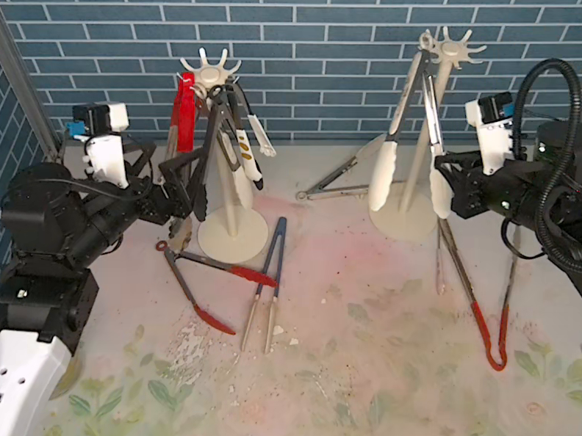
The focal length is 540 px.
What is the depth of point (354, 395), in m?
0.87
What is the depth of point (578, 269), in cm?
51.6
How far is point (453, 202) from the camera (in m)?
0.67
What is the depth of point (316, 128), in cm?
124.5
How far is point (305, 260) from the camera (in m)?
1.04
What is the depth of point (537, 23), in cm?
104.0
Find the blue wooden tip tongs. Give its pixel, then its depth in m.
(281, 222), 1.081 m
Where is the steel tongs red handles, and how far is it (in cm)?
(500, 363), 90.2 cm
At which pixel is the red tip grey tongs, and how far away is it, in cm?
(253, 276), 99.9 cm
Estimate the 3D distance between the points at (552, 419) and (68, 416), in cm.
76.7
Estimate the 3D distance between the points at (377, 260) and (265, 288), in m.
0.22
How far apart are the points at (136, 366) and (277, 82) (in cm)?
62.0
